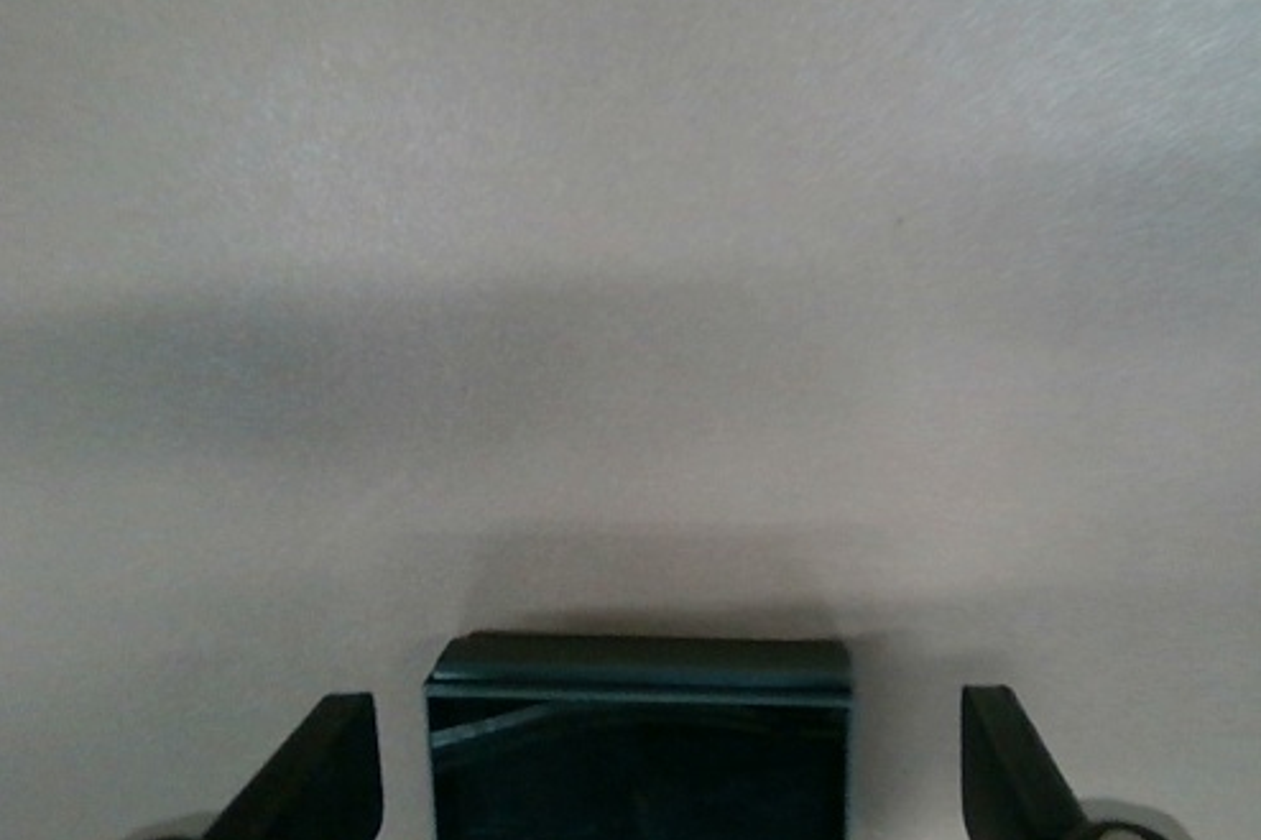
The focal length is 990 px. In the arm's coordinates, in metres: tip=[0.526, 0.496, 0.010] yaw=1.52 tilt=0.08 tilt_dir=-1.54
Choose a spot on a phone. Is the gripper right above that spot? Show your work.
Phone: at (641, 790)
Spot straight below the gripper: (671, 708)
Gap right in the picture: about -0.004 m
Gap up in the picture: about -0.012 m
Picture right, in the arm's axes = (cos(yaw), sin(yaw)) = (cos(1.52), sin(1.52)) = (0.051, 0.999)
Picture up, in the arm's axes = (-sin(yaw), cos(yaw)) = (-0.999, 0.051)
Move = gap right * picture right + gap up * picture up = -0.004 * (0.051, 0.999) + (-0.012) * (-0.999, 0.051) = (0.012, -0.005) m
New position = tip + move = (0.526, 0.496) + (0.012, -0.005) = (0.538, 0.491) m
Length of the move = sqrt(0.012^2 + (-0.005)^2) = 0.013 m
Lined up (within 0.02 m)? 0.013 < 0.02, so yes
